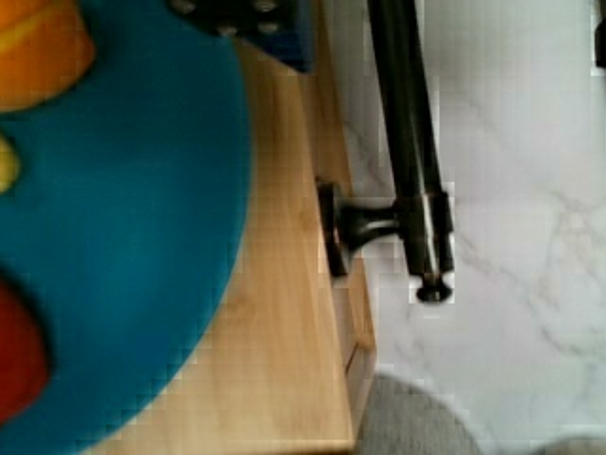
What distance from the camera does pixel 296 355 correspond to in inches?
8.99

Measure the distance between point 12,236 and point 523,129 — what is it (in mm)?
266

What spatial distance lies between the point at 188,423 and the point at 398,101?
161 millimetres

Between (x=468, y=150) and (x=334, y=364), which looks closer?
(x=334, y=364)

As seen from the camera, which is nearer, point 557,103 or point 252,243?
point 252,243

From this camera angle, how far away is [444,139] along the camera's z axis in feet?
1.118

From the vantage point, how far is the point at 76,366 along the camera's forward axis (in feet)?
0.772

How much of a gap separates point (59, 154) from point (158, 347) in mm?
86

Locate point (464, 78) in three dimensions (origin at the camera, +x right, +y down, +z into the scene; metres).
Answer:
(0.094, -0.087, 0.336)

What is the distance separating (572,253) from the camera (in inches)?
12.95

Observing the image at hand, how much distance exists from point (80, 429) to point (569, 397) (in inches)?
10.36

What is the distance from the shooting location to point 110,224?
23.6 centimetres

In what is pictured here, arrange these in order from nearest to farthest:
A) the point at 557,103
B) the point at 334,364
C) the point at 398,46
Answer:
the point at 334,364 < the point at 398,46 < the point at 557,103

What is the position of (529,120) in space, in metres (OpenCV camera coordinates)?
(0.130, -0.061, 0.329)

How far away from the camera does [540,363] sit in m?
0.337

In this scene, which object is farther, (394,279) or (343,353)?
(394,279)

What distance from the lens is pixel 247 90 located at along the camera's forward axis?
0.741ft

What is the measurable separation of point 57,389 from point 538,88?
286 mm

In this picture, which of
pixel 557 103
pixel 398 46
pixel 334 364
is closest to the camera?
pixel 334 364

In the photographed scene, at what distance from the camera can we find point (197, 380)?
23.7cm

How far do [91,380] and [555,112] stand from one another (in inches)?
10.77

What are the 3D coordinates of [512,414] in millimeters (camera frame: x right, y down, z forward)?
(124, 110, 342)

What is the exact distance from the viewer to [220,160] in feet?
0.699
